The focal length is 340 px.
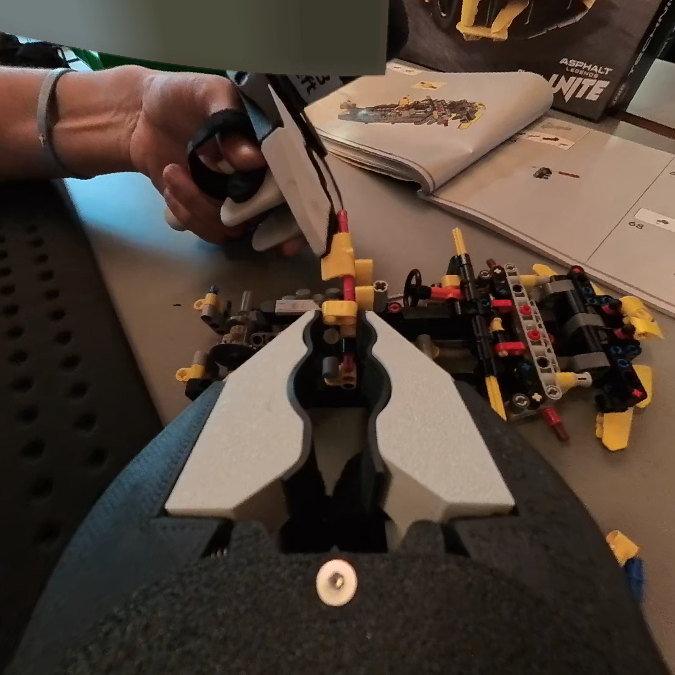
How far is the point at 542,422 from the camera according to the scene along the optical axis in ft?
0.567

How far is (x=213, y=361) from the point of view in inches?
7.18

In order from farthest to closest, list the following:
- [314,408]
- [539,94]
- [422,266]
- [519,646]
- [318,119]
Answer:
[318,119], [539,94], [422,266], [314,408], [519,646]

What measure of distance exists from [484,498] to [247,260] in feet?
0.781

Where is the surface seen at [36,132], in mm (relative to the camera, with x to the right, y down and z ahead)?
(-218, -148, 254)

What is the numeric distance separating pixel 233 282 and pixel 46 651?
0.223 meters

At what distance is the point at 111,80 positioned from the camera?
238mm

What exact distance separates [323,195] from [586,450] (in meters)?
0.180

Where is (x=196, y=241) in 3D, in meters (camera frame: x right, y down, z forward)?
(-0.114, -0.077, 0.279)

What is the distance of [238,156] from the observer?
17.7 centimetres

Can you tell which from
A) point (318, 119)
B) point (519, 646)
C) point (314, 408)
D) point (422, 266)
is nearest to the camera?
point (519, 646)

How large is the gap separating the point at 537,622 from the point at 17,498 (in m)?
0.200

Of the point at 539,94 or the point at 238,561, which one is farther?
the point at 539,94

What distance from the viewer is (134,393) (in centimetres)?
18.5

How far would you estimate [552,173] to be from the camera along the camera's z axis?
293mm

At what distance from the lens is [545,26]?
0.340 m

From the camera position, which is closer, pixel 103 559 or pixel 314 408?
pixel 103 559

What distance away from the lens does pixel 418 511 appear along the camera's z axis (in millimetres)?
64

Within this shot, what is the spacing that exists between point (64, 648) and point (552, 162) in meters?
0.396

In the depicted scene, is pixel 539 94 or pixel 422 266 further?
pixel 539 94

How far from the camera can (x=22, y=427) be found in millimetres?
168

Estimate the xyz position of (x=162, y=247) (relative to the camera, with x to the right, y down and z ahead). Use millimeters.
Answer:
(-140, -72, 277)

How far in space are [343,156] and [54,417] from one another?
0.310 meters
